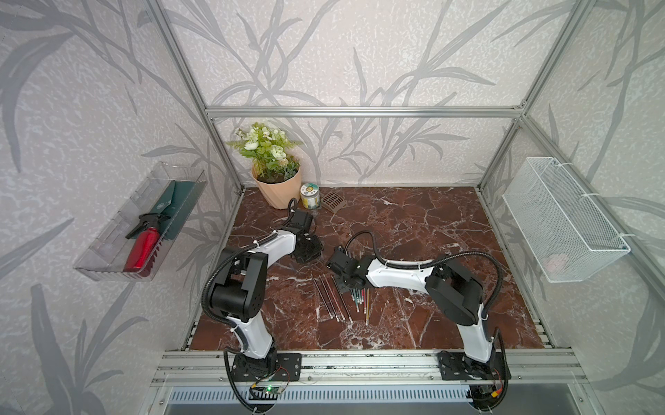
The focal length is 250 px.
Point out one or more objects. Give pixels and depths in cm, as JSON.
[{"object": "dark blue pencil thin", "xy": [330, 315], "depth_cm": 84.7}, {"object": "red capped pencil", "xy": [343, 319], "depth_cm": 83.9}, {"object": "black capped pencil", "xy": [350, 320], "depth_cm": 83.8}, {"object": "dark blue pencil held", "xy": [337, 319], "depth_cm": 83.8}, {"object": "brown drain grate", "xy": [331, 200], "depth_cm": 114.7}, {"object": "white wire mesh basket", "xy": [564, 238], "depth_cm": 79.6}]
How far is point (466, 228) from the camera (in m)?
1.081
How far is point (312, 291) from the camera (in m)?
0.901
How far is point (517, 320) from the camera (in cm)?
84.2
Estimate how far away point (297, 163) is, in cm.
106.7
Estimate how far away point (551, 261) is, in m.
0.736
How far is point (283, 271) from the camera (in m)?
0.945
